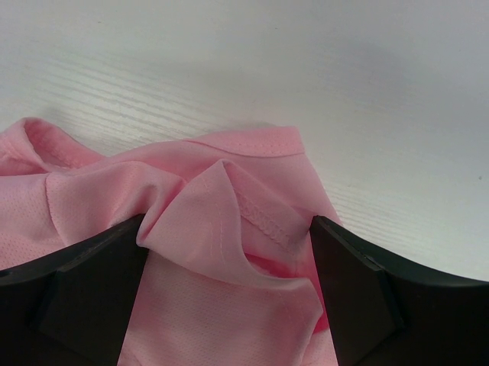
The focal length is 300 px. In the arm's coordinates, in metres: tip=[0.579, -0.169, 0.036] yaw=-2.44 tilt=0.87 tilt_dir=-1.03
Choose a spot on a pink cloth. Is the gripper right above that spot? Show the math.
Pink cloth: pixel (230, 201)
Where the gripper would land: (230, 221)
Offset right in the picture ≈ -0.002 m
Offset up in the picture ≈ 0.011 m
Picture right, in the arm's axes = (cos(yaw), sin(yaw)) = (cos(-2.44), sin(-2.44)) = (-0.764, -0.645)
Picture up, in the arm's axes = (-sin(yaw), cos(yaw)) = (0.645, -0.764)
Move = offset right × picture right + offset up × picture up = -0.002 × (-0.764, -0.645) + 0.011 × (0.645, -0.764) = (0.009, -0.007) m
Goal = tip + move = (0.579, -0.169) + (0.009, -0.007) = (0.588, -0.176) m
Distance to move = √(0.009² + (-0.007)²) = 0.011 m
Lined up (within 0.02 m)? 0.011 < 0.02, so yes
